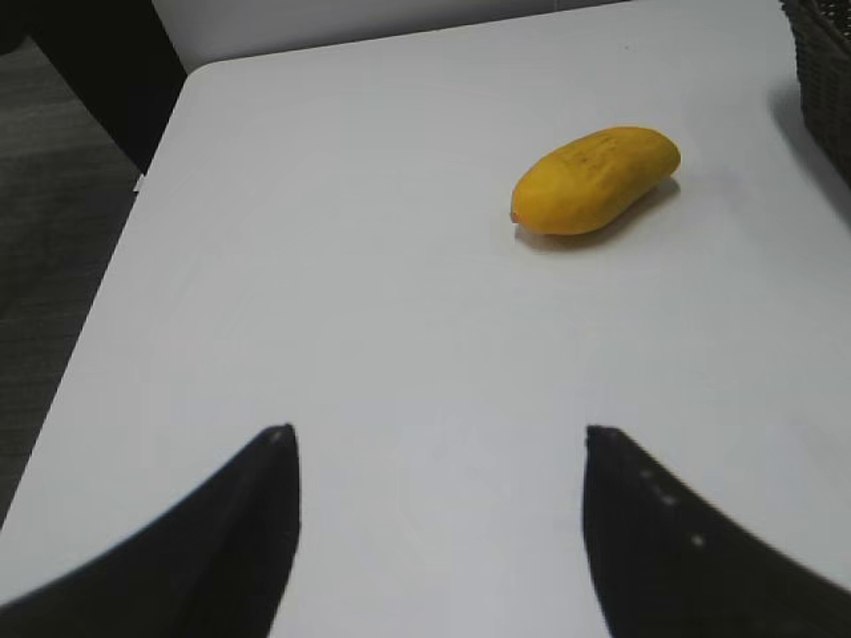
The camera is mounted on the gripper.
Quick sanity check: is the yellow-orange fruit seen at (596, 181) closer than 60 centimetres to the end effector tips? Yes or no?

Yes

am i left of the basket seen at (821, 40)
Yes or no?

Yes

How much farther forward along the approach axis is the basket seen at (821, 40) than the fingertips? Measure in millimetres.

326 millimetres from the fingertips.

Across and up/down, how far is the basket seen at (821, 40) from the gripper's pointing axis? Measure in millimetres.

Move 231 millimetres to the right and 81 millimetres up.

